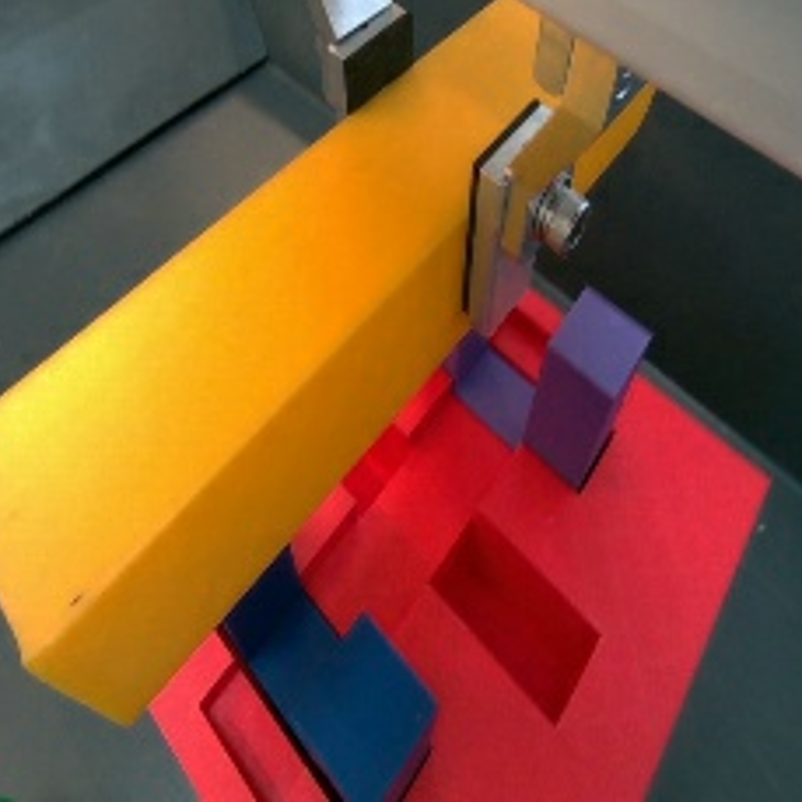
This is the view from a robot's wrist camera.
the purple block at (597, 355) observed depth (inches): 8.3
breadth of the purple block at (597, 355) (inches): 1.3
